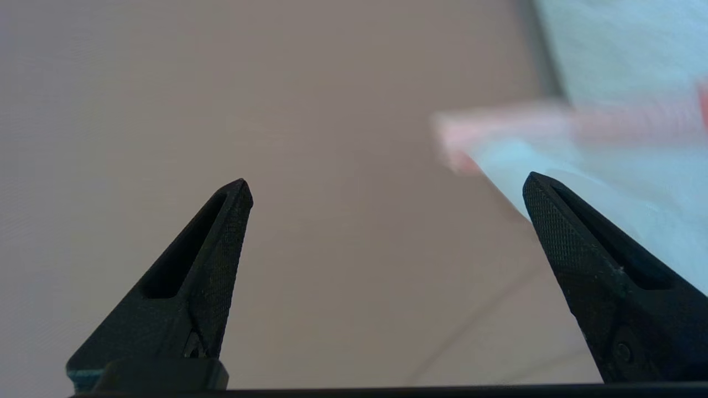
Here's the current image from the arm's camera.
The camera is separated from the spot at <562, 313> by 34.7 centimeters.
